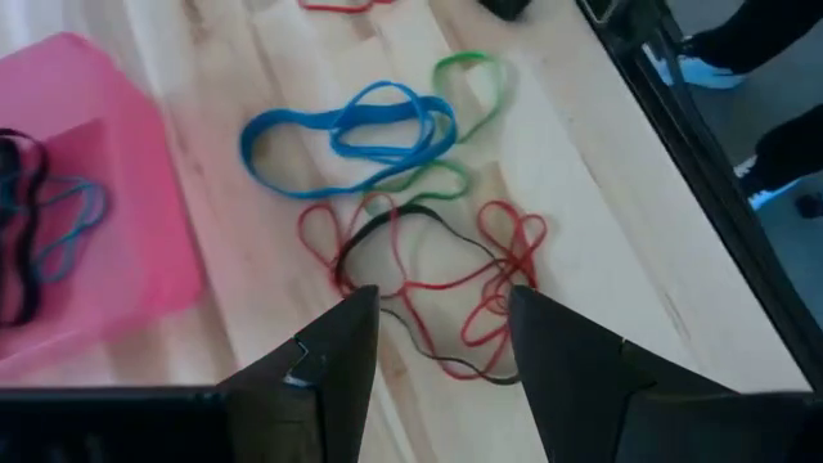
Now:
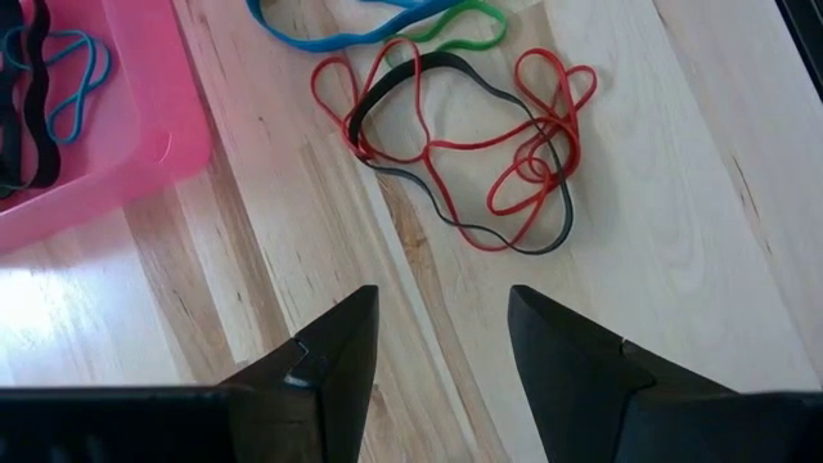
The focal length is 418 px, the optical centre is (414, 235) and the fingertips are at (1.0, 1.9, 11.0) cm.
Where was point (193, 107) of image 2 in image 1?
[185, 249]
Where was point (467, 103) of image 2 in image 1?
[438, 246]
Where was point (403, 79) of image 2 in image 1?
[380, 223]
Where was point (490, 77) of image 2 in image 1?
[457, 225]
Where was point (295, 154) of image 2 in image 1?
[281, 289]
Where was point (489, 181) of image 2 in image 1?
[462, 316]
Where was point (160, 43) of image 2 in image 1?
[159, 193]
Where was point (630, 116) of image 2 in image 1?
[576, 255]
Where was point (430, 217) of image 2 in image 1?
[409, 350]
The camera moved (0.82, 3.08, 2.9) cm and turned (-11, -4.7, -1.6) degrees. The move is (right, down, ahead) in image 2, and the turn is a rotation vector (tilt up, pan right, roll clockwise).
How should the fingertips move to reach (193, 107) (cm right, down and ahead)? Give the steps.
Match in image 1: (185, 249)
Lens distortion: small
Without the rotation = (185, 249) rotated by (11, 4.7, 1.6) degrees = (226, 163)
Parallax in y = 163 - 107 = 56 px
Pixels from centre = 163 - 235 = -72 px
Depth = (focal length * move down - pixels from centre * move ahead) / parallax = (418 * 3.08 - (-72) * 2.9) / 56 = (1287.44 - (-208.8)) / 56 = 1496.24 / 56 = 26.7 cm
Right of the camera ≈ -14.2 cm
Down from the camera ≈ -8.3 cm
From the fingertips = (right, down, depth) - fingertips = (-14.2, -8.3, 26.7) - (1.0, 1.9, 11.0) = (-15.2, -10.2, 15.7) cm
Between the fingers? no
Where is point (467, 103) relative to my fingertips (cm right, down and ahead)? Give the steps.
Match in image 1: (438, 246)
Lens distortion: small
Without the rotation = (438, 246) rotated by (11, 4.7, 1.6) degrees = (474, 166)
Parallax in y = 166 - 103 = 63 px
Pixels from centre = 166 - 235 = -69 px
Depth = (focal length * move down - pixels from centre * move ahead) / parallax = (418 * 3.08 - (-69) * 2.9) / 63 = (1287.44 - (-200.1)) / 63 = 1487.54 / 63 = 23.6 cm
Right of the camera = (x - centre x) * depth / focal length = (467 - 414) * 23.6 / 418 = 3.0 cm
Down from the camera = (y - centre y) * depth / focal length = (103 - 235) * 23.6 / 418 = -7.5 cm
From the fingertips = (right, down, depth) - fingertips = (3.0, -7.5, 23.6) - (1.0, 1.9, 11.0) = (2.0, -9.4, 12.6) cm
Between the fingers? no
